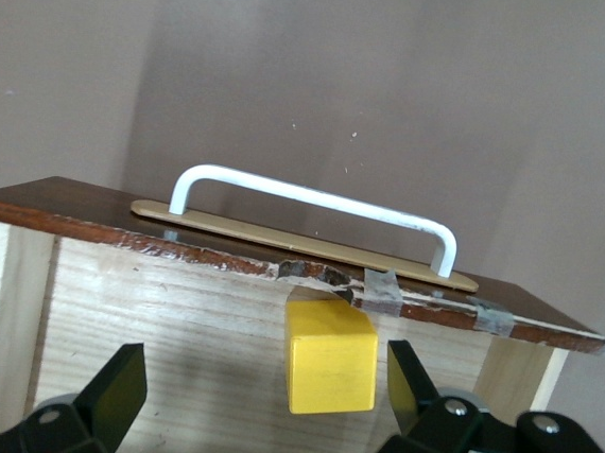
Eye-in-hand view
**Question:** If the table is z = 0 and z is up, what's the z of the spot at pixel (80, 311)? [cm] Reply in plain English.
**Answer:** It's 12.1 cm up.

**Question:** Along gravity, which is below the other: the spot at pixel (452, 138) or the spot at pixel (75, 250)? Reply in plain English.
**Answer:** It's the spot at pixel (452, 138).

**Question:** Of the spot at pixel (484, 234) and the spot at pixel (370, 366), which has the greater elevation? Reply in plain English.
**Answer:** The spot at pixel (370, 366) is higher.

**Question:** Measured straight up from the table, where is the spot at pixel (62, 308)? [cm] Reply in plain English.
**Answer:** Its height is 12.1 cm.

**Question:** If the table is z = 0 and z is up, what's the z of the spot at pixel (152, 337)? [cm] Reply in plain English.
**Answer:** Its height is 12.1 cm.

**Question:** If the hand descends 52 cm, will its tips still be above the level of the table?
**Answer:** no

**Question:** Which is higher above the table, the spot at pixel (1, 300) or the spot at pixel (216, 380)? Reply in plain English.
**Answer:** It's the spot at pixel (1, 300).

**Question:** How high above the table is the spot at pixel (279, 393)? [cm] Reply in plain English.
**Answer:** It's 12.4 cm up.

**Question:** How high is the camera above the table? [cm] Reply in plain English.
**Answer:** The camera is at 36.4 cm.

